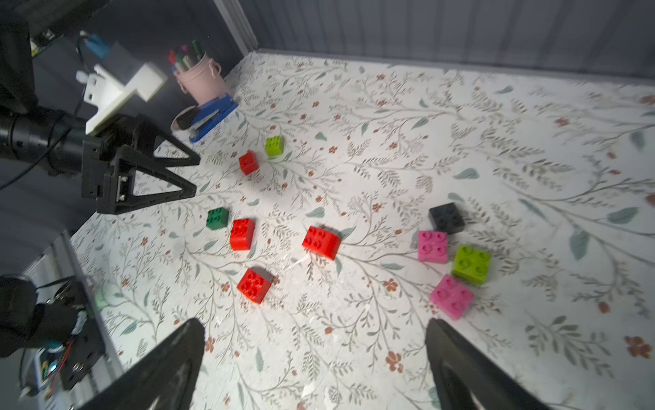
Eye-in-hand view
(1) Checking: how far is point <469, 201> from my camera right now?
Solution: In this image, the depth of point <469, 201> is roughly 307 mm.
(2) In terms of distance from the camera, by what margin does point <401, 161> exceed point <374, 336>?
Solution: Point <401, 161> is farther from the camera than point <374, 336> by 105 mm.
(3) How far does point <184, 236> lie from the point of view of this shot?
Solution: The z-distance from the camera to point <184, 236> is 448 mm.
(4) Tell me whether point <299, 138> is closer to the camera than point <386, 340>. Write 1 for yes and 0 for no.
Solution: 0
(5) From the camera, how far is point <155, 290>?
Solution: Point <155, 290> is at a depth of 406 mm.
